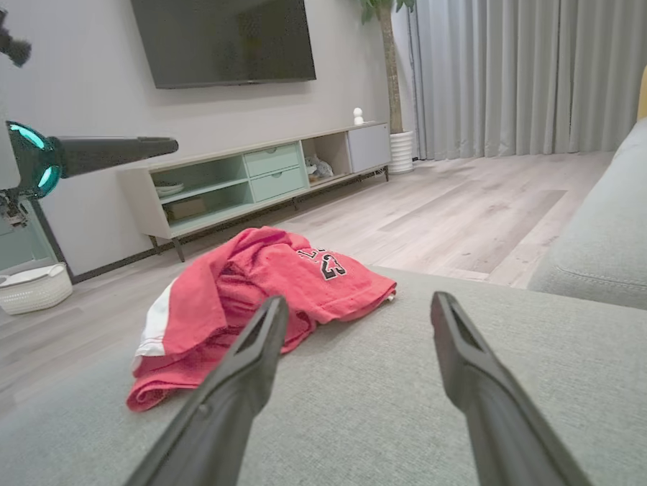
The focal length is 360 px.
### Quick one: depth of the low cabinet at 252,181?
The low cabinet at 252,181 sits 2.24 meters from the camera.

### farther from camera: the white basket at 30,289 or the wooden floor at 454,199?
Looking at the white basket at 30,289 and the wooden floor at 454,199, the one further back is the wooden floor.

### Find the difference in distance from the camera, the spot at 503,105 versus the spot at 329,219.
The camera's distance to the spot at 503,105 is greater than its distance to the spot at 329,219 by 1.02 meters.

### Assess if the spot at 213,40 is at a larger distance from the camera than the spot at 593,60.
no

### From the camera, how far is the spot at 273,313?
From the viewpoint of this photo, the spot at 273,313 is 0.10 meters away.

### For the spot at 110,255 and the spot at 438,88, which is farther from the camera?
Between the spot at 110,255 and the spot at 438,88, the more distant from the lens is the spot at 438,88.

